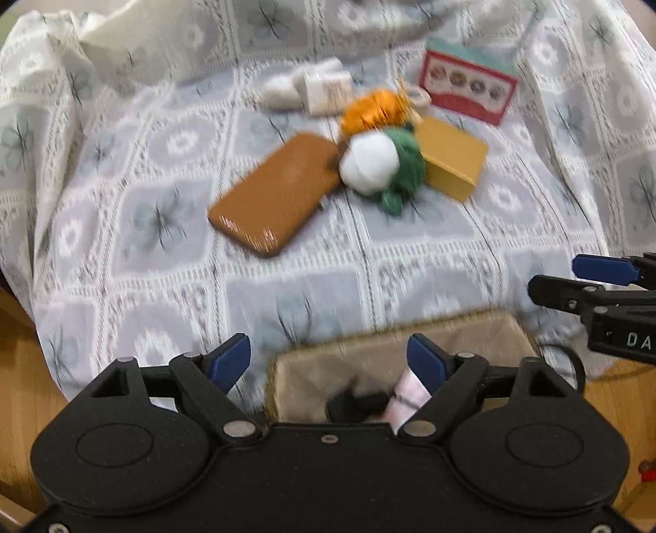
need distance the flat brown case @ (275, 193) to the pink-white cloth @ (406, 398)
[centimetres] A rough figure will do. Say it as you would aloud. twenty-one centimetres
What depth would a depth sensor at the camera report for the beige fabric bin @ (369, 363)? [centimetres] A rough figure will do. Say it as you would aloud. twenty-five centimetres
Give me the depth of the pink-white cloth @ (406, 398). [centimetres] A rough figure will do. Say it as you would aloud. twenty-four centimetres
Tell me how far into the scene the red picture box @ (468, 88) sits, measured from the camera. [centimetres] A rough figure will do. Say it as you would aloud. thirty-four centimetres
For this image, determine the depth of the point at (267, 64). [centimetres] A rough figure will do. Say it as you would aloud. forty centimetres
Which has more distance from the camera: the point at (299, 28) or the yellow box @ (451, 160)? the point at (299, 28)
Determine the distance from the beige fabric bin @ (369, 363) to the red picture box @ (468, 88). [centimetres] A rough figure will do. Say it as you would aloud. thirty-eight centimetres
